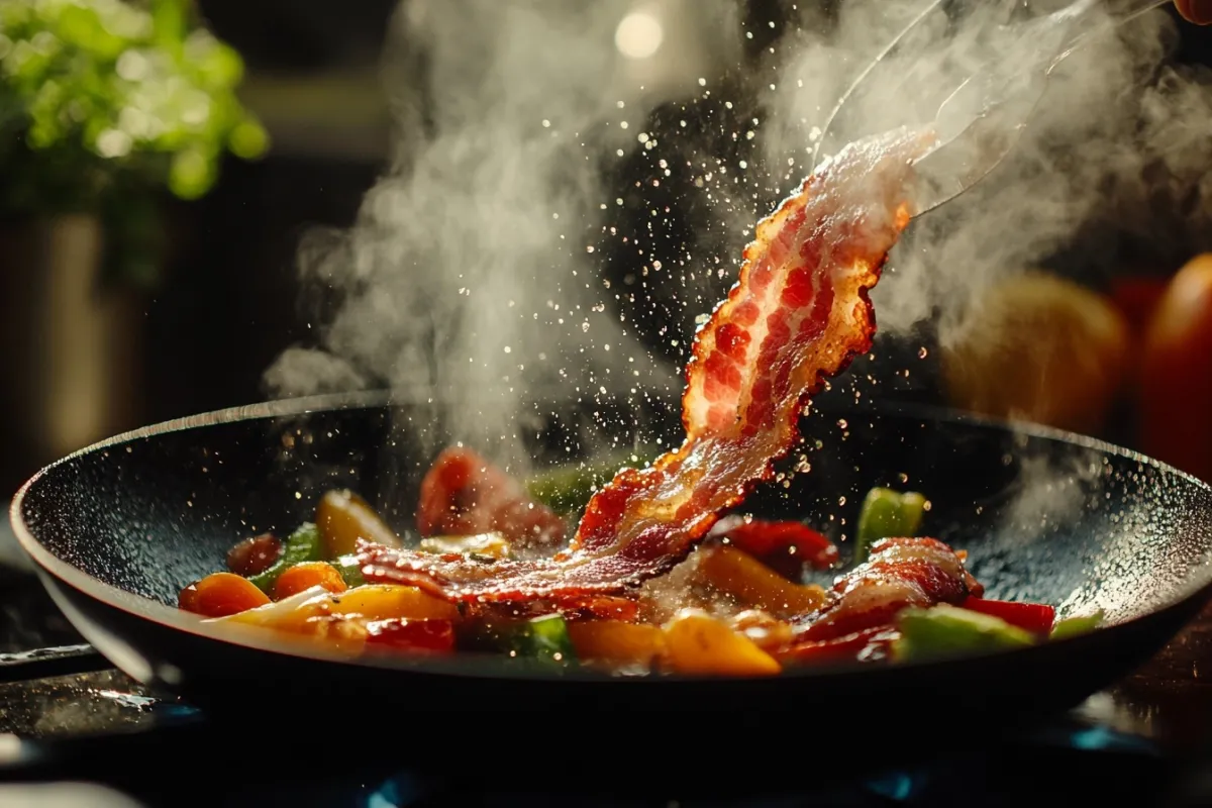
<question>How far is the red bell pepper slice seen at <783, 541> from the red tomato seen at <481, 502>?</question>
<answer>That's roughly 0.084 m.</answer>
<question>How wide is the bacon being lifted seen at <723, 392>, for grasping purposes?</question>
<answer>About 0.030 m across.</answer>
<question>Tell me the distance from the camera to the orange vegetable piece seen at <756, 582>.</question>
<answer>That's 0.448 m.</answer>
